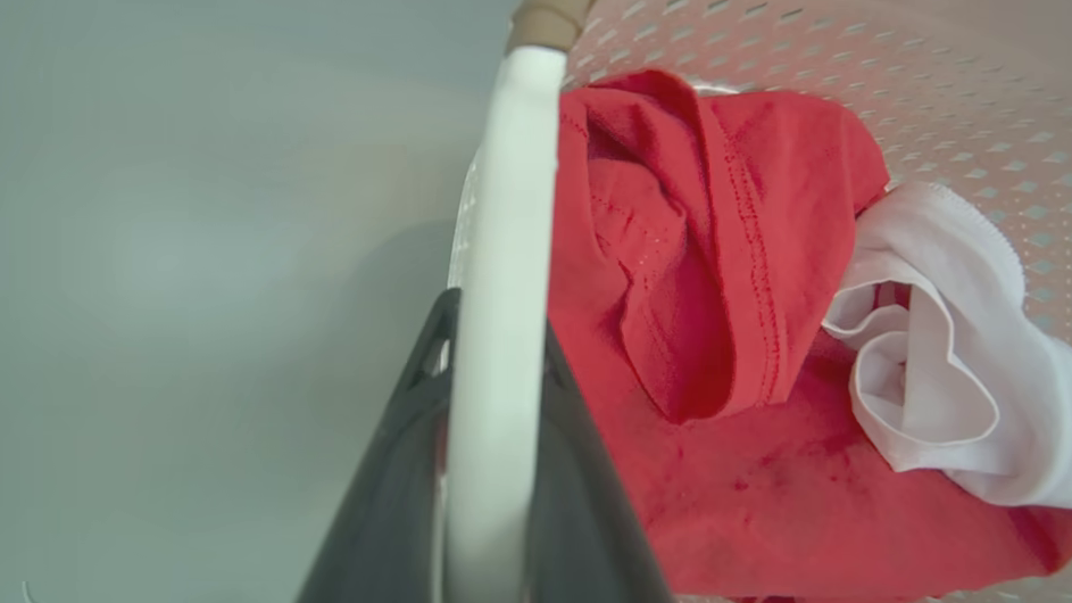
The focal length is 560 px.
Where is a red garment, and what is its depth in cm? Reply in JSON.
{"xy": [714, 187], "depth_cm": 17.1}
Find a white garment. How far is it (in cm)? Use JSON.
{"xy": [982, 406], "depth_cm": 18.1}
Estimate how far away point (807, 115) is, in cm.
20.2
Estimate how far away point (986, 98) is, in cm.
19.6
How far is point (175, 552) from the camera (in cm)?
21.2
